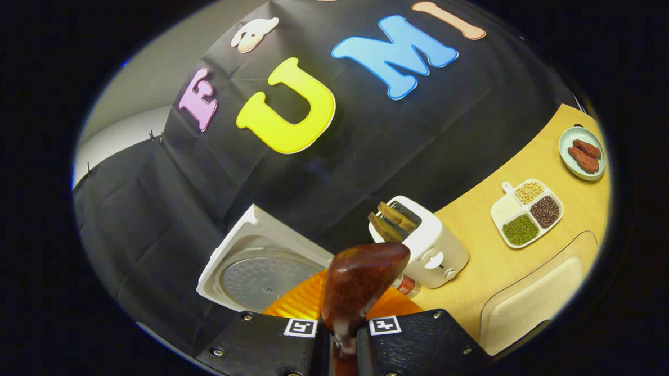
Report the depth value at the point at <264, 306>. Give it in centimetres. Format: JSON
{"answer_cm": 22.5}
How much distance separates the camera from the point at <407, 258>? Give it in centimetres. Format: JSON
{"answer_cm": 6.1}
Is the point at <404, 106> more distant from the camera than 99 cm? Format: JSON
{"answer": false}
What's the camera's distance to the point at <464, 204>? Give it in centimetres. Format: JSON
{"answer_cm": 42.3}
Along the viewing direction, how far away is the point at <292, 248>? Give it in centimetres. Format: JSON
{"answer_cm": 20.0}
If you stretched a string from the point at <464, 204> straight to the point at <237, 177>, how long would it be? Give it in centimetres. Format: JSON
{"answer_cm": 79.6}
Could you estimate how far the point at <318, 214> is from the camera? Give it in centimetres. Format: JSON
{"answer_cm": 62.4}
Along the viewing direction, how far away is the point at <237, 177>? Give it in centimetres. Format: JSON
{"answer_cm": 64.1}
